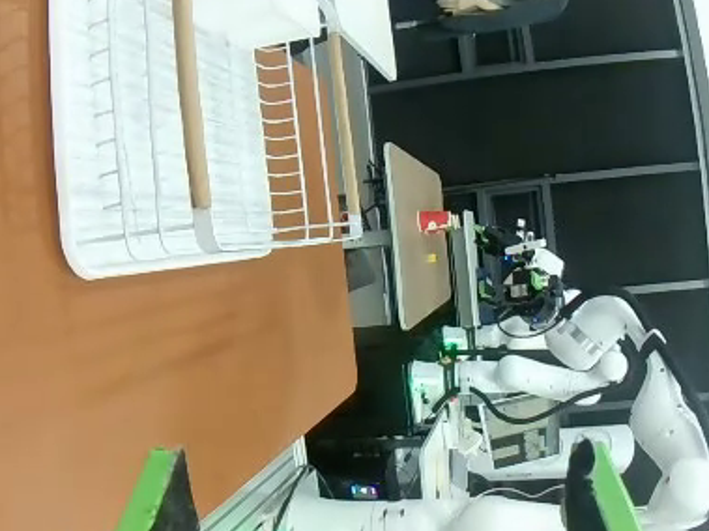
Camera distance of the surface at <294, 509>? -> 105.6 cm
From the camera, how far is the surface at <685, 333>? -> 330.7 cm
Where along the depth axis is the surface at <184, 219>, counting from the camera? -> 68.5 cm
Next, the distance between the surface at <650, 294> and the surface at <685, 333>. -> 29.6 cm
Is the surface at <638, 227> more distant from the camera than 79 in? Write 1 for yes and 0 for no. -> 1
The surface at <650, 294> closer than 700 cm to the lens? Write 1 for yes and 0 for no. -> 1
